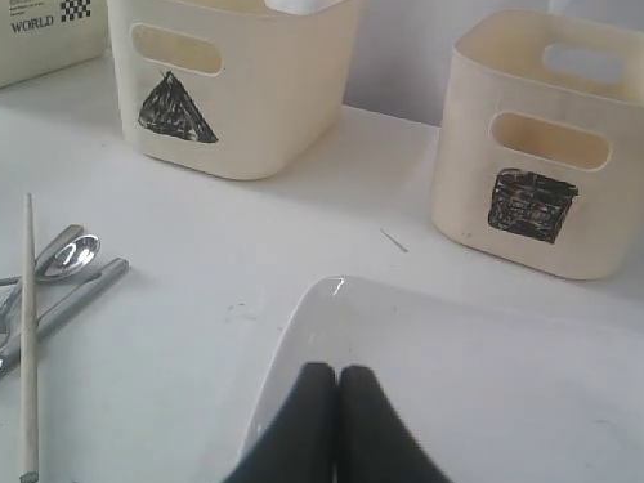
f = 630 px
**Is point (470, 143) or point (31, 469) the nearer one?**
Point (31, 469)

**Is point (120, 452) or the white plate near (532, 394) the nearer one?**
Point (120, 452)

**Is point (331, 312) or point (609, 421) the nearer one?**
Point (609, 421)

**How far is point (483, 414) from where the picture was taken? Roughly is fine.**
36 cm

